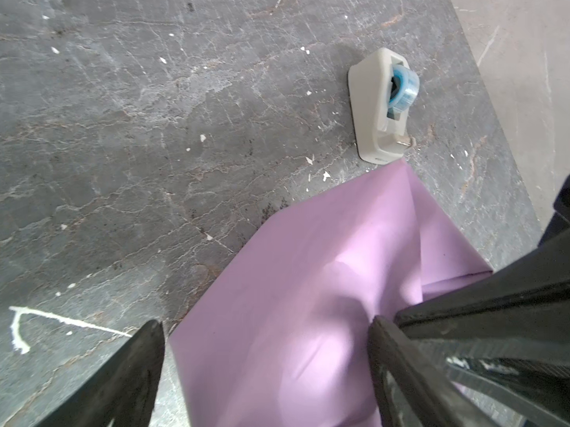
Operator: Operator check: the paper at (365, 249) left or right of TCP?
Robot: right
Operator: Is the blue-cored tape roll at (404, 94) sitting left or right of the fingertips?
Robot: right
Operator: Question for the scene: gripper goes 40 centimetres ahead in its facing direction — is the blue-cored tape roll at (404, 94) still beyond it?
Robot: no
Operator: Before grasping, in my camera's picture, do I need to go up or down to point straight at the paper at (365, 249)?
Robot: up
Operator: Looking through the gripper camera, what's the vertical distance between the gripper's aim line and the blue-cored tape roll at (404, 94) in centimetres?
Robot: up 4.3
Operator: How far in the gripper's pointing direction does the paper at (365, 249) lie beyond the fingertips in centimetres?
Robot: 2.0
